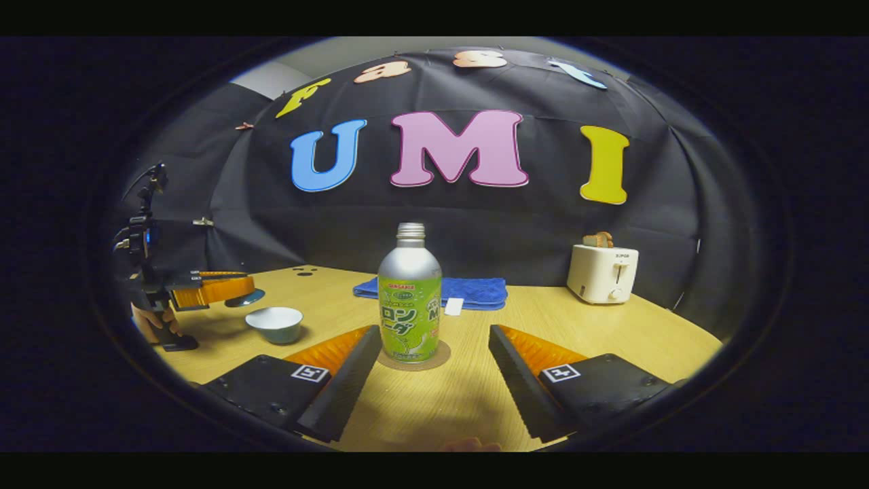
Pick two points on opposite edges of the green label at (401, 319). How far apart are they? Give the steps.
Actual span ≈ 6.3 cm
Edges: (380, 319), (438, 320)
Apparent span = √((438 − 380)² + (320 − 319)²) = 58 px
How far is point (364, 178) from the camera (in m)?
0.576
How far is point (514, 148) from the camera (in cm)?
47.4
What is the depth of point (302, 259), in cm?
67.9
